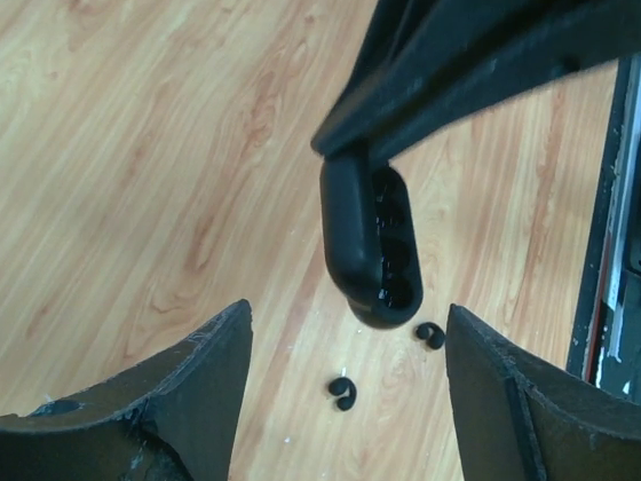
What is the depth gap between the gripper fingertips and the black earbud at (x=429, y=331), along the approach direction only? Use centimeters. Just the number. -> 14.9
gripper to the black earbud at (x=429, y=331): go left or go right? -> right
